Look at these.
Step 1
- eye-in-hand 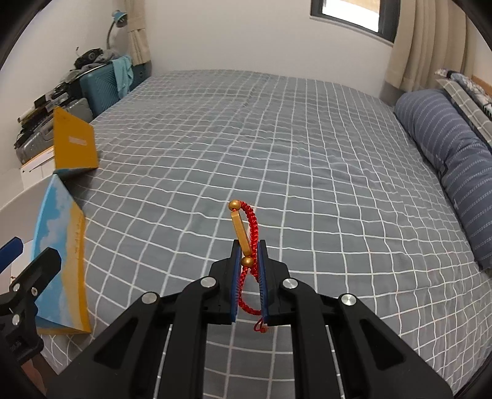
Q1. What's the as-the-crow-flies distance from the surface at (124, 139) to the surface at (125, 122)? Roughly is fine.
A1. about 16 centimeters

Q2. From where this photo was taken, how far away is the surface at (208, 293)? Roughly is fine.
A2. about 7 centimeters

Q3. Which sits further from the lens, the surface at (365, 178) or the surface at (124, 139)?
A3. the surface at (124, 139)

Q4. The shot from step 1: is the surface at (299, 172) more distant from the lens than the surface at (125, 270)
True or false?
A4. true

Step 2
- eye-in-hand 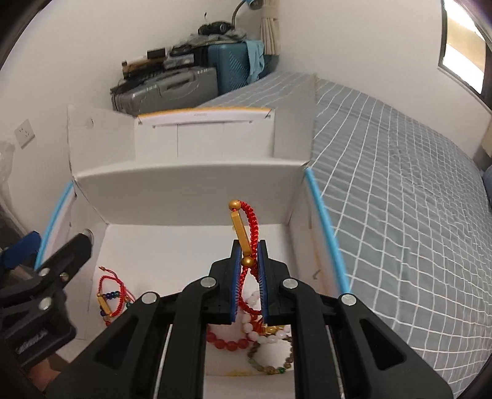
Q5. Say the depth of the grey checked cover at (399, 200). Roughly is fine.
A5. about 36 centimeters

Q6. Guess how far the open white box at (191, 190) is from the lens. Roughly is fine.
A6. about 23 centimeters

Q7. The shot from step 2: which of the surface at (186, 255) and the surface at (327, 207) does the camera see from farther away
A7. the surface at (327, 207)

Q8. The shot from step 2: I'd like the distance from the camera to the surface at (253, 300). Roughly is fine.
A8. about 21 centimeters

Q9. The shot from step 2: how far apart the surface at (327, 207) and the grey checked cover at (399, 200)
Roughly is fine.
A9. about 23 centimeters

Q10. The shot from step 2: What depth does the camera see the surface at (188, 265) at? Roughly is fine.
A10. about 24 centimeters

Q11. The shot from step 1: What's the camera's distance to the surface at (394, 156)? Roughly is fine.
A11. about 50 centimeters

